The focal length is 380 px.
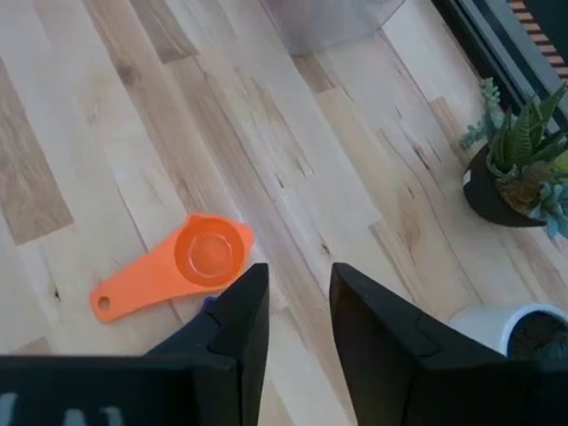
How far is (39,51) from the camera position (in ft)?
1.119

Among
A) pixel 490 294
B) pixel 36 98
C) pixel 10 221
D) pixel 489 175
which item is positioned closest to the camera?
pixel 10 221

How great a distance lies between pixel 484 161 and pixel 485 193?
1.24 inches

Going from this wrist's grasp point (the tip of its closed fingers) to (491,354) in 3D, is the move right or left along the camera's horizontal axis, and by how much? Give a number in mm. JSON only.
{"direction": "right", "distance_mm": 27}

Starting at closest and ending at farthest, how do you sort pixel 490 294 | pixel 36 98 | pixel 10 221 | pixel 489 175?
pixel 10 221 < pixel 36 98 < pixel 489 175 < pixel 490 294

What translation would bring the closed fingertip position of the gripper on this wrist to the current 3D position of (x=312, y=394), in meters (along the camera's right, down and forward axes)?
(0.019, 0.135, 0.217)

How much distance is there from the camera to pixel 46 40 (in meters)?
0.346

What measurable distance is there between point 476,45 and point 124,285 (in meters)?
0.480

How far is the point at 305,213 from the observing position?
1.218ft

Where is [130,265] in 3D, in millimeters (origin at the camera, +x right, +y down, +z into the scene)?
(-120, 41, 296)

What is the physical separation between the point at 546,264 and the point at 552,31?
197.2cm

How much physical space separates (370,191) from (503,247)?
162 mm

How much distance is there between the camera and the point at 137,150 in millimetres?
342

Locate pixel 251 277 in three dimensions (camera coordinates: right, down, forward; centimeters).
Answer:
(-0.8, 1.6, 9.3)

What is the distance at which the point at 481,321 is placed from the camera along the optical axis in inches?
13.68

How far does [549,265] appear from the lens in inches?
17.11

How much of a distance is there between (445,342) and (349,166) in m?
0.344

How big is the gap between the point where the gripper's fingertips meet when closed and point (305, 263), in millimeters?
250

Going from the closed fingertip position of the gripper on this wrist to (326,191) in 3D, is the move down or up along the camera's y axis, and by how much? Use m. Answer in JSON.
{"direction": "up", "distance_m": 0.041}

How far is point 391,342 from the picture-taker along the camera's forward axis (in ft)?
0.221

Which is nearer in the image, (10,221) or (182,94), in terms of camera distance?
(10,221)

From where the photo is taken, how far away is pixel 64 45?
350 millimetres

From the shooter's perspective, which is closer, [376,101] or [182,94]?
[182,94]

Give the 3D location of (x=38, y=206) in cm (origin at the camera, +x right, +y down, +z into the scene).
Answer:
(-20.2, -0.5, 30.6)

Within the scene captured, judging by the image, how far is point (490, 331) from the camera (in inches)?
12.83

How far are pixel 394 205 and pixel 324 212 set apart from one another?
7.8cm

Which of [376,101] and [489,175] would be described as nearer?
[489,175]
